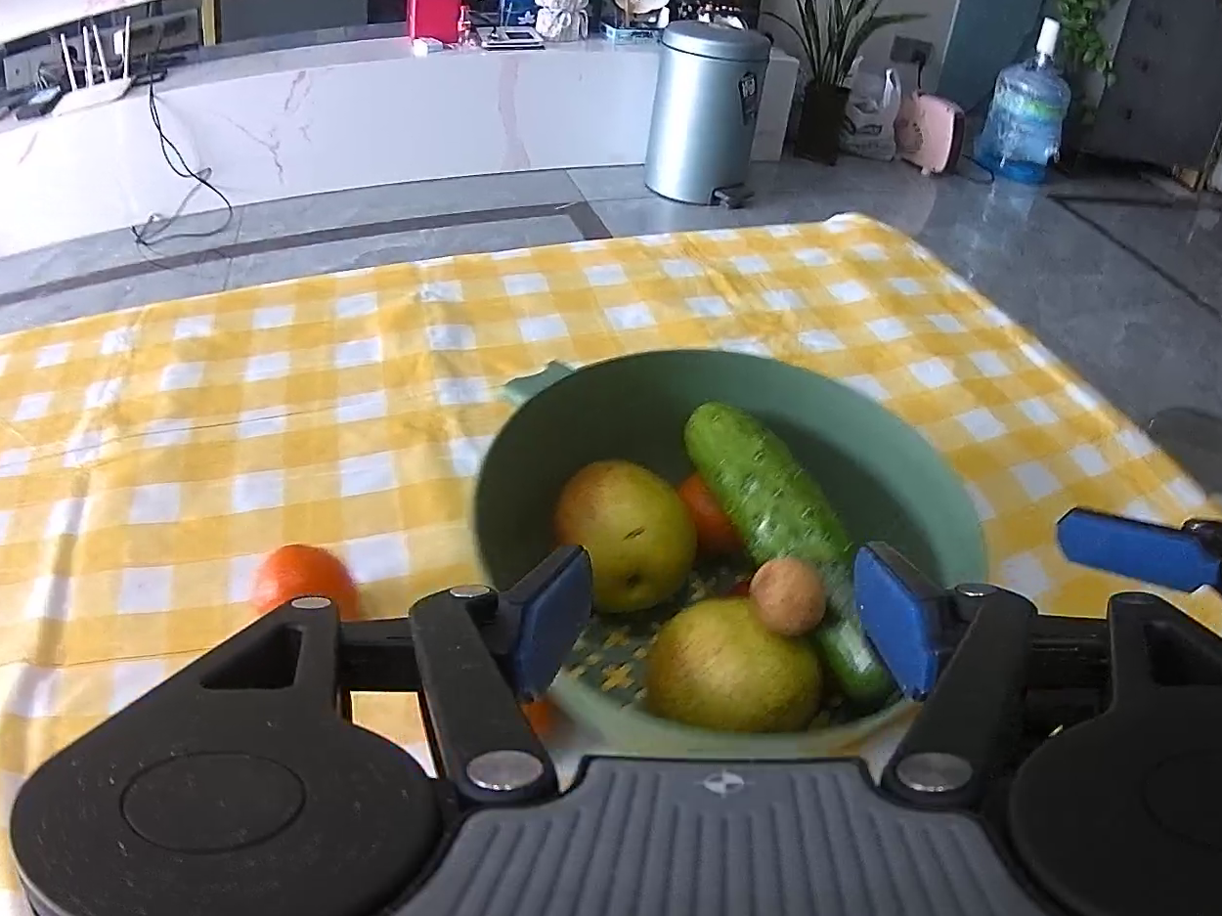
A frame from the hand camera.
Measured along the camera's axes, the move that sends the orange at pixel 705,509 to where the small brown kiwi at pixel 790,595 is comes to 3.0 cm right, 1.4 cm down and 8.8 cm back.
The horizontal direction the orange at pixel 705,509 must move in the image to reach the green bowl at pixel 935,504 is right.
